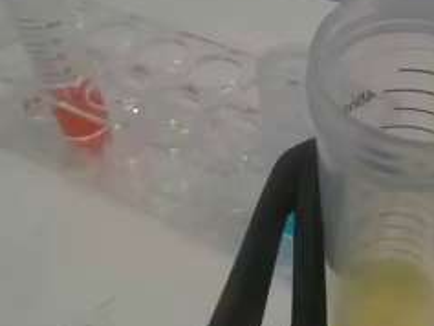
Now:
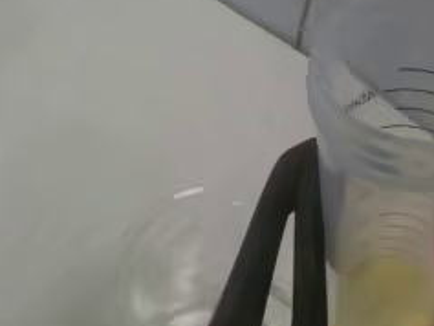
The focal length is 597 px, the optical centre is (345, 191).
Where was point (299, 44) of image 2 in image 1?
out of view
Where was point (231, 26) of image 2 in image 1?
out of view
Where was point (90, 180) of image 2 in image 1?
out of view
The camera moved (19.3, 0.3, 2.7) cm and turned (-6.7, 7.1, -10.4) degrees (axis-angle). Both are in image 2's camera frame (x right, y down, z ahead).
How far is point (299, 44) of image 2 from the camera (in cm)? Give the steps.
In image 1: out of view, so can't triangulate
Estimated depth ≈ 41.4 cm
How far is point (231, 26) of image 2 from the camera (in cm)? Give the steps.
In image 1: out of view, so can't triangulate
Estimated depth ≈ 41.3 cm
